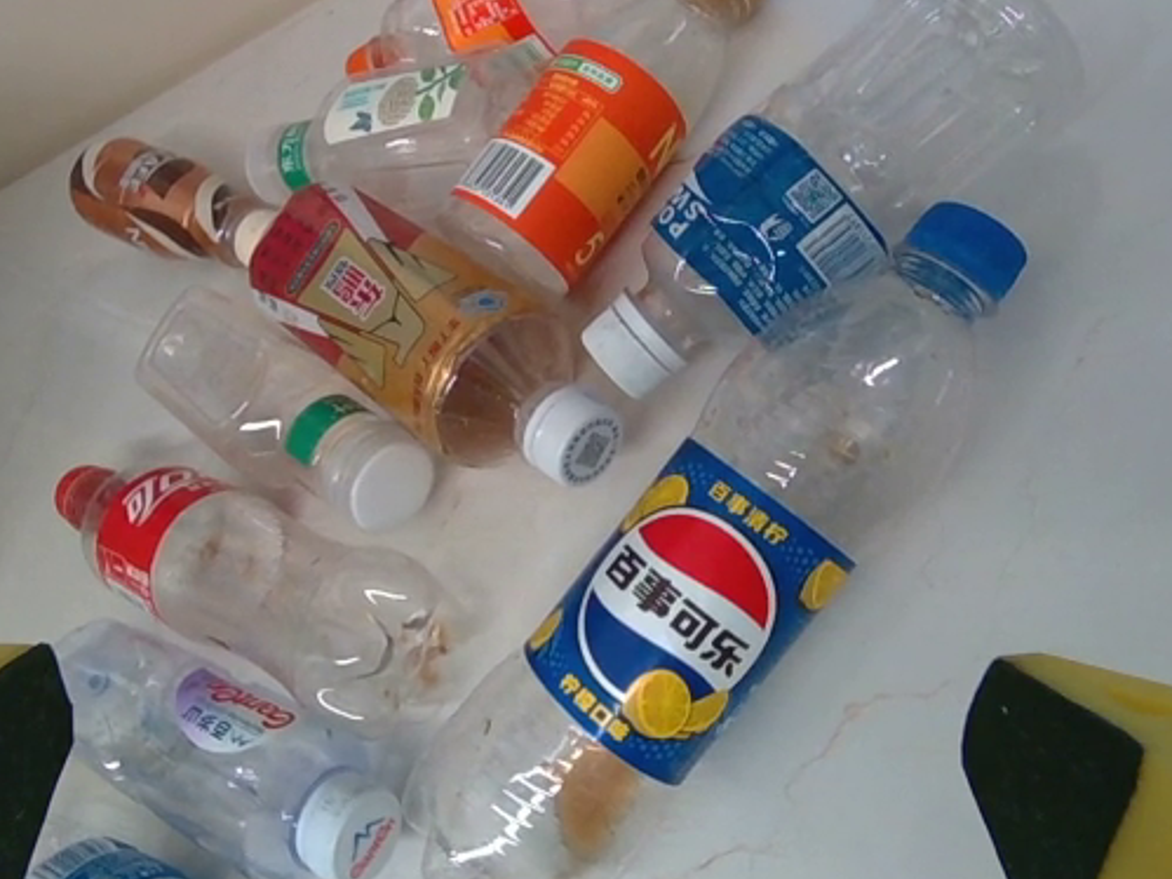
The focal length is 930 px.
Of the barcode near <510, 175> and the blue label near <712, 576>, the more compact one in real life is the barcode.
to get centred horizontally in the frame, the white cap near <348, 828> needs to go right.
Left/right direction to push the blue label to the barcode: left.
